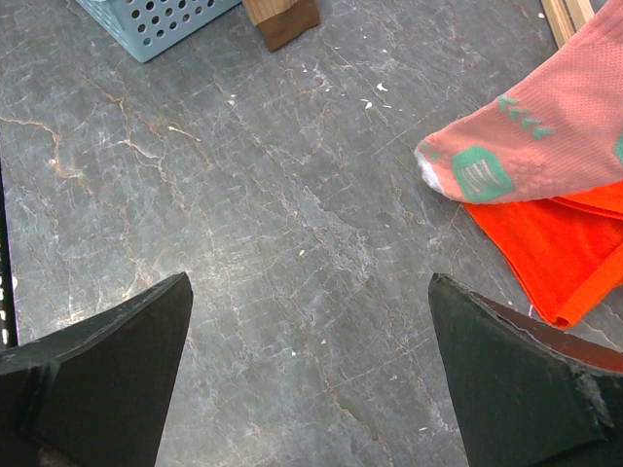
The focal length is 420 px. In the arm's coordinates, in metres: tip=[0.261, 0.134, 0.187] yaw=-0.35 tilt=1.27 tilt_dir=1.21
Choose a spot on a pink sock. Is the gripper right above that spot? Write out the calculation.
Pink sock: at (615, 114)
Where the gripper would land: (300, 346)
Gap right in the picture ≈ 0.145 m
Gap up in the picture ≈ 0.087 m
Picture right, in the arm's axes = (cos(yaw), sin(yaw)) = (cos(-0.35), sin(-0.35)) = (0.939, -0.343)
Picture up, in the arm's axes = (-sin(yaw), cos(yaw)) = (0.343, 0.939)
Move = gap right × picture right + gap up × picture up = 0.145 × (0.939, -0.343) + 0.087 × (0.343, 0.939) = (0.166, 0.032) m
New position = tip + move = (0.261, 0.134) + (0.166, 0.032) = (0.427, 0.166) m
Length of the move = √(0.166² + 0.032²) = 0.169 m
Lined up (within 0.02 m)? 0.169 ≥ 0.02, so no
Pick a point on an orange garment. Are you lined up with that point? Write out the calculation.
Orange garment: at (581, 242)
Where the gripper would land: (300, 346)
Gap right in the picture ≈ 0.231 m
Gap up in the picture ≈ 0.083 m
Picture right, in the arm's axes = (cos(yaw), sin(yaw)) = (cos(-0.35), sin(-0.35)) = (0.939, -0.343)
Picture up, in the arm's axes = (-sin(yaw), cos(yaw)) = (0.343, 0.939)
Move = gap right × picture right + gap up × picture up = 0.231 × (0.939, -0.343) + 0.083 × (0.343, 0.939) = (0.245, -0.001) m
New position = tip + move = (0.261, 0.134) + (0.245, -0.001) = (0.506, 0.133) m
Length of the move = √(0.245² + (-0.001)²) = 0.245 m
Lined up (within 0.02 m)? 0.245 ≥ 0.02, so no
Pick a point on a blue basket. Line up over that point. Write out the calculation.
Blue basket: at (148, 24)
Where the gripper would land: (300, 346)
Gap right in the picture ≈ -0.141 m
Gap up in the picture ≈ 0.272 m
Picture right, in the arm's axes = (cos(yaw), sin(yaw)) = (cos(-0.35), sin(-0.35)) = (0.939, -0.343)
Picture up, in the arm's axes = (-sin(yaw), cos(yaw)) = (0.343, 0.939)
Move = gap right × picture right + gap up × picture up = -0.141 × (0.939, -0.343) + 0.272 × (0.343, 0.939) = (-0.039, 0.304) m
New position = tip + move = (0.261, 0.134) + (-0.039, 0.304) = (0.222, 0.438) m
Length of the move = √((-0.039)² + 0.304²) = 0.306 m
Lined up before moving (within 0.02 m)? 0.306 ≥ 0.02, so no
